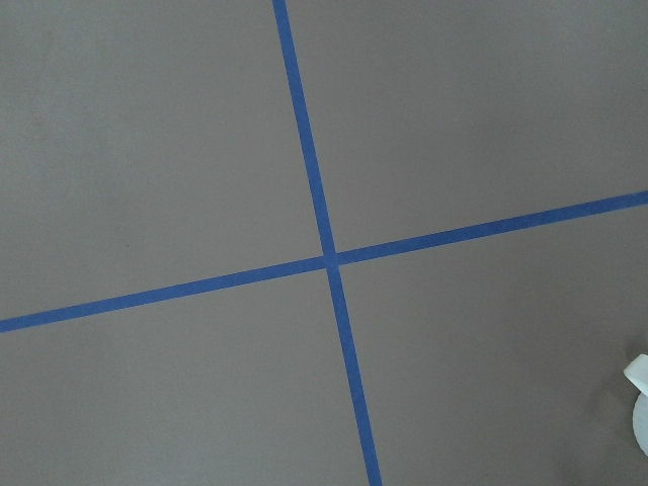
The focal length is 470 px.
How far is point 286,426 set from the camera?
368mm

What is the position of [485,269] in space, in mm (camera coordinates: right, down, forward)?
(123, 18, 360)

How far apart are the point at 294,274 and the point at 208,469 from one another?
0.552ft

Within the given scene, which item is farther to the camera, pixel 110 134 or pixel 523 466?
pixel 110 134

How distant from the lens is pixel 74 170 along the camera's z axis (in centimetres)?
38.4

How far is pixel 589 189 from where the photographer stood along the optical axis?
35.5cm

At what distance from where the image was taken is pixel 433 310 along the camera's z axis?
362 mm

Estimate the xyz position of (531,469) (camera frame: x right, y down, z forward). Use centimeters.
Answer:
(15.6, 16.9, 35.5)

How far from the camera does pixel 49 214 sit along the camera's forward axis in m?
0.385

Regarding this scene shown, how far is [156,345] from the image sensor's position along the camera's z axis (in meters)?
0.377

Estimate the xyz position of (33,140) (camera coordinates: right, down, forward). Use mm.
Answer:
(-240, -87, 387)

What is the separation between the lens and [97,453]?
1.241 feet

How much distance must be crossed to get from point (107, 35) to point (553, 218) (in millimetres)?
383

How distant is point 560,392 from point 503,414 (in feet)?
0.149

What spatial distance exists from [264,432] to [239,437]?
21 mm

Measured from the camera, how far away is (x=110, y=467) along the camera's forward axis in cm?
37.7

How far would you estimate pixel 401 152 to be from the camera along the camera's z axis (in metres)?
0.366

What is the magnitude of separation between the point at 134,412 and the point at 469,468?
0.266 m

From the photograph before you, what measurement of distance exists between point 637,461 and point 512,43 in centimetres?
33.0
